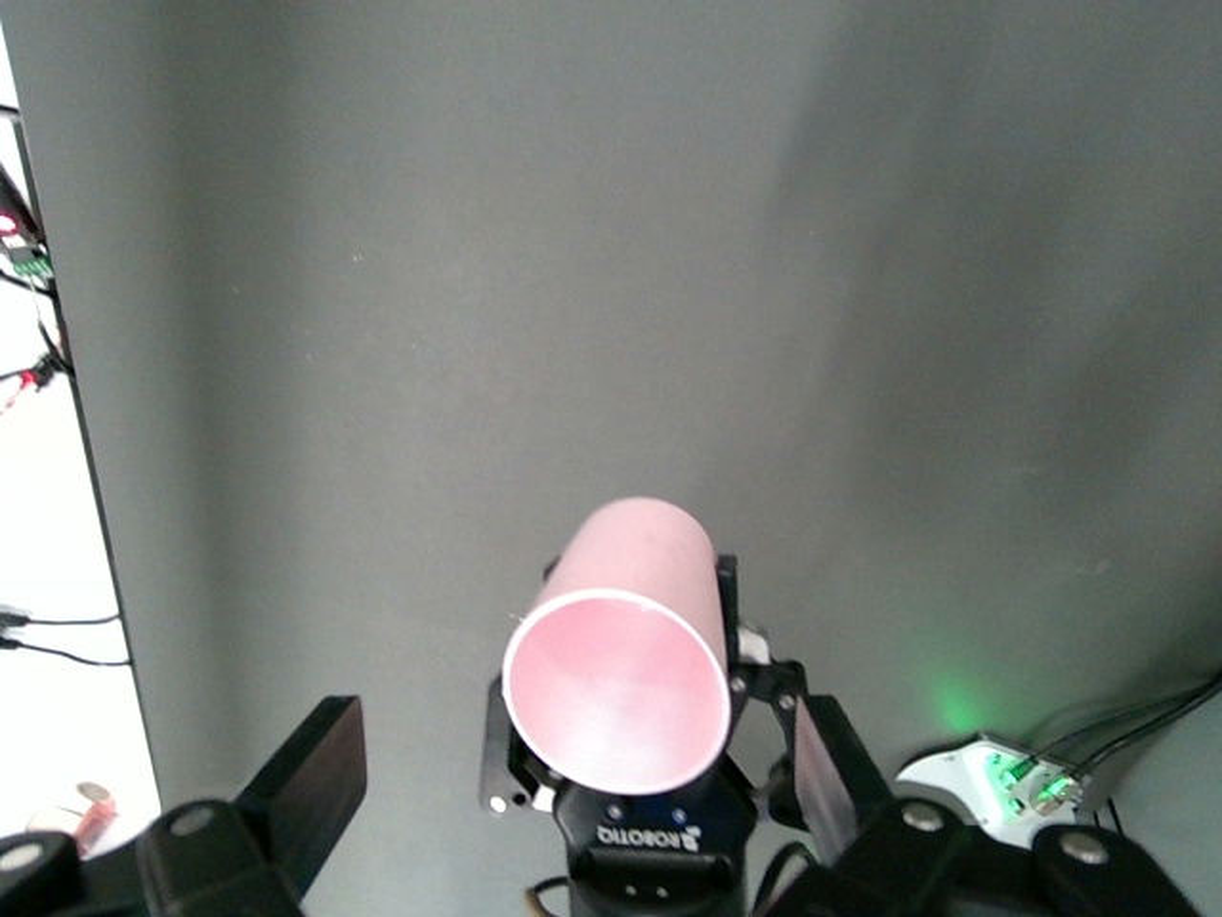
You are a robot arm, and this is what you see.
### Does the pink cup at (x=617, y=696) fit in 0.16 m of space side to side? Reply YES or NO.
YES

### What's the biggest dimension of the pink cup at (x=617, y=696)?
0.097 m

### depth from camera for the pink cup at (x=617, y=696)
0.258 m

